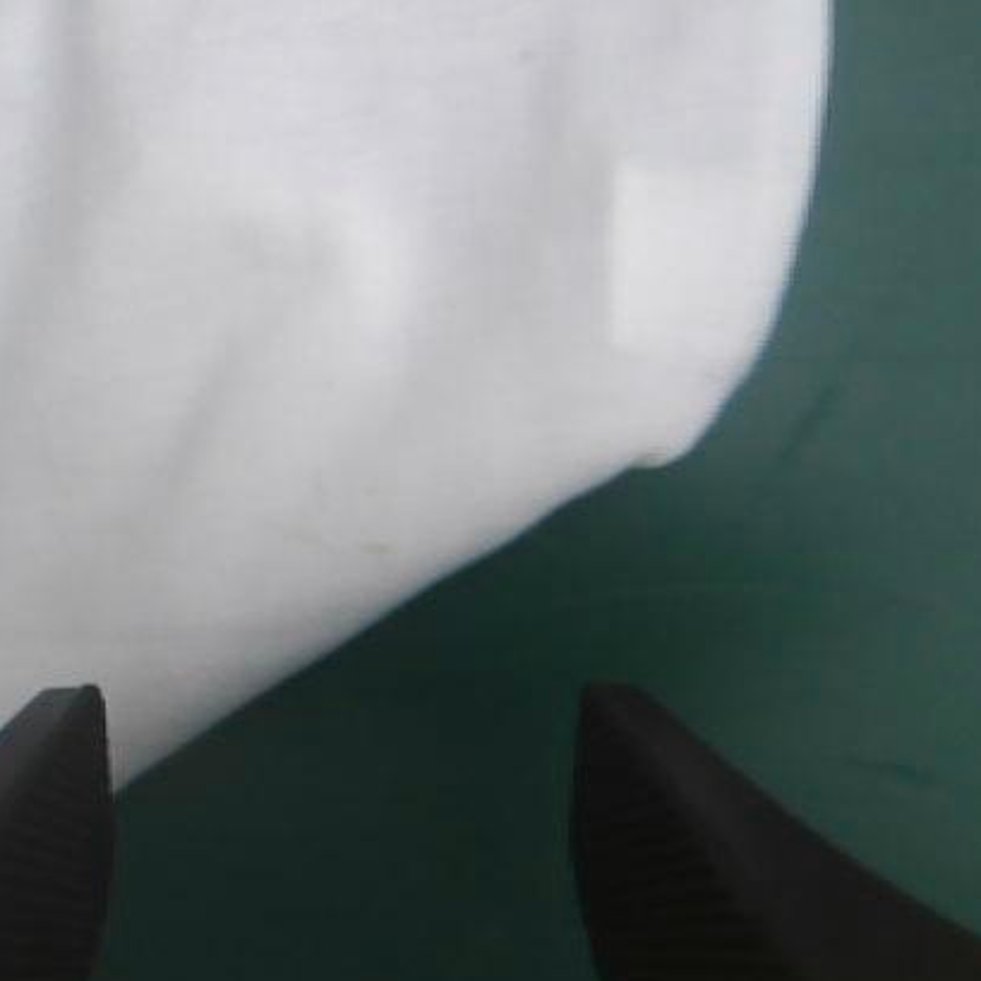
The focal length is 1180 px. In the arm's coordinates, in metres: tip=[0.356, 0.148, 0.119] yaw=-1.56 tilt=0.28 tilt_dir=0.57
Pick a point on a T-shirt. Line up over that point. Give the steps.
T-shirt: pixel (152, 301)
Spot straight below the gripper: (372, 664)
Gap right in the picture ≈ -0.029 m
Gap up in the picture ≈ 0.048 m
Picture right, in the arm's axes = (cos(yaw), sin(yaw)) = (cos(-1.56), sin(-1.56)) = (0.011, -1.000)
Picture up, in the arm's axes = (-sin(yaw), cos(yaw)) = (1.000, 0.011)
Move = gap right * picture right + gap up * picture up = -0.029 * (0.011, -1.000) + 0.048 * (1.000, 0.011) = (0.048, 0.030) m
New position = tip + move = (0.356, 0.148) + (0.048, 0.030) = (0.404, 0.178) m
Length of the move = sqrt(0.048^2 + 0.030^2) = 0.057 m
Lined up to begin with (within 0.02 m)? 0.057 >= 0.02, so no
